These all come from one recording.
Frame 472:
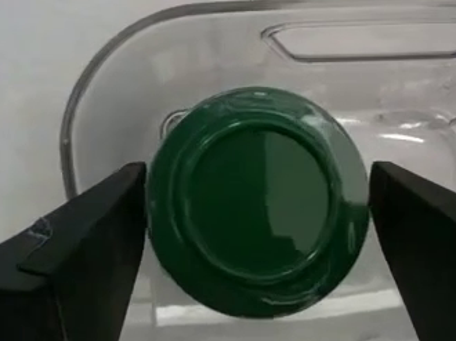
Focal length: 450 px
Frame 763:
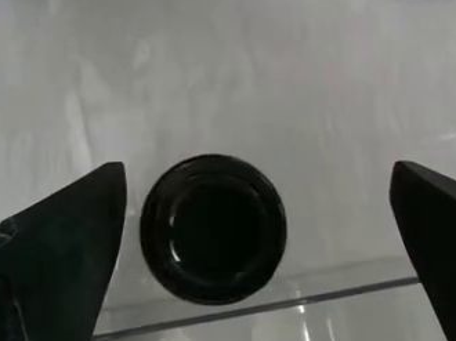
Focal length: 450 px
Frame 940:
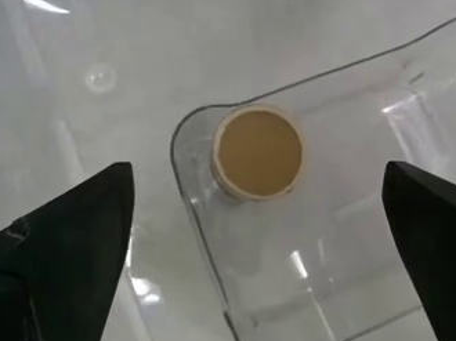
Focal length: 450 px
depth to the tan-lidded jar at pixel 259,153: 11 inches
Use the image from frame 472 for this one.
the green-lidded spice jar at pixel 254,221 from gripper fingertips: 1 inch
